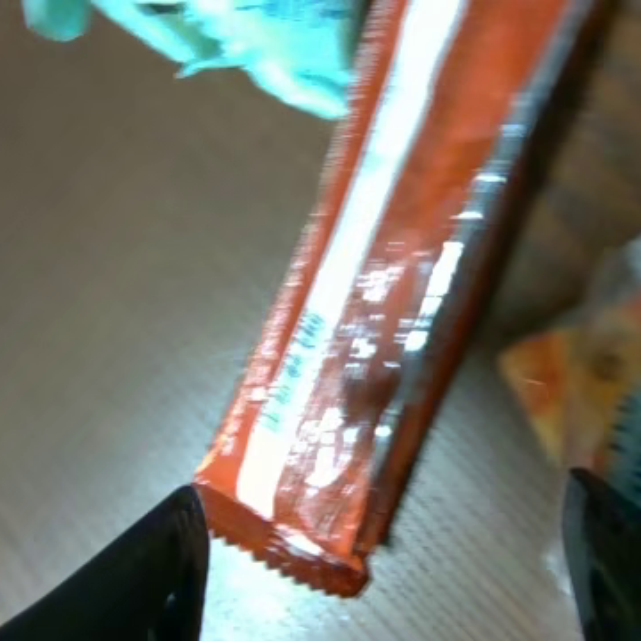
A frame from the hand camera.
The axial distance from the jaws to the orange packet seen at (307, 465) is 0.029 m.
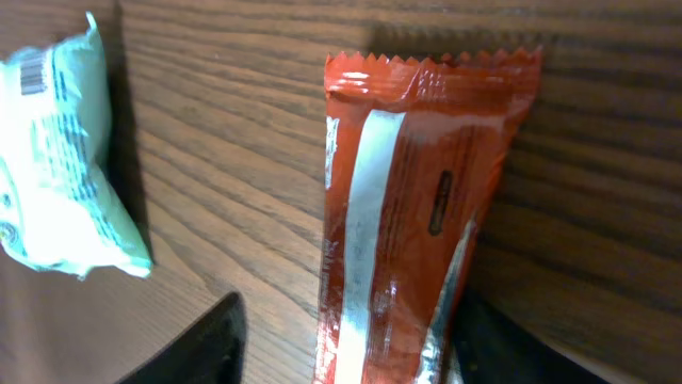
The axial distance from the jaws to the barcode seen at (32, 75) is 0.078 m.
